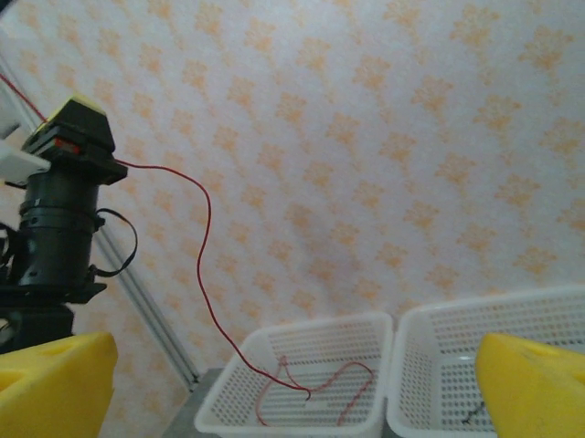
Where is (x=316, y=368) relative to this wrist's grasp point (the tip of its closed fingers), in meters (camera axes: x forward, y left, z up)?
(0.682, -0.044, -0.297)

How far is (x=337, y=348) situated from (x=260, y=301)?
197mm

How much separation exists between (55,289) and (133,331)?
26.71 inches

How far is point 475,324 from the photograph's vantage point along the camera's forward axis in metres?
0.624

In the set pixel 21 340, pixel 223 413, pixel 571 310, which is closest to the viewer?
pixel 21 340

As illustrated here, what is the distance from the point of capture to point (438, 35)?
1.593ft

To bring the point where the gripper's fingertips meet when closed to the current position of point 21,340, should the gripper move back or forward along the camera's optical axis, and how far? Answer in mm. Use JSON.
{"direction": "forward", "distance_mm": 172}

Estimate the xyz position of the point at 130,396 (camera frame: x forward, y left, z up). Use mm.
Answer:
(839, 394, -429)

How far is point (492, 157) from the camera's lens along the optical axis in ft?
1.726

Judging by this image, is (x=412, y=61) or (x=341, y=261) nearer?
(x=412, y=61)

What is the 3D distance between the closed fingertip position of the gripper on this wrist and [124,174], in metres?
0.301

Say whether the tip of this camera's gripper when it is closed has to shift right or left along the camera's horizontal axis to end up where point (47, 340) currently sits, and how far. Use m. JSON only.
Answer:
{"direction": "left", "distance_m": 0.196}

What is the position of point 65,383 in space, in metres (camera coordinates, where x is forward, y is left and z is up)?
(0.074, 0.048, -0.035)

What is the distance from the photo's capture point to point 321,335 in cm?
76.1

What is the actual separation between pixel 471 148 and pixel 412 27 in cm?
19.3

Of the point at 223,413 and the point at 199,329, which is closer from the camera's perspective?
the point at 223,413

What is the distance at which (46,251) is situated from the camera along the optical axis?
288 mm

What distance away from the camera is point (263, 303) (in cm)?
80.6

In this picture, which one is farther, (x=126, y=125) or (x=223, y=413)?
(x=126, y=125)

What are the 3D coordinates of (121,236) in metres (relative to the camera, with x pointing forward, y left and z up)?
(0.872, 0.429, -0.051)

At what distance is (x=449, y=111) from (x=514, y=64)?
3.78 inches

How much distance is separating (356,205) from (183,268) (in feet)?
1.497

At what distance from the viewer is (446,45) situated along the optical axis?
48.7 centimetres

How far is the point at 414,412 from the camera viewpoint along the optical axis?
0.524 meters

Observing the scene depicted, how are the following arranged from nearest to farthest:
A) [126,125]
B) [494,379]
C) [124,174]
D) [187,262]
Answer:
[494,379] → [124,174] → [126,125] → [187,262]

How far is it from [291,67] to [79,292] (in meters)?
0.442

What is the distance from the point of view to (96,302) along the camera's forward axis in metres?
0.830
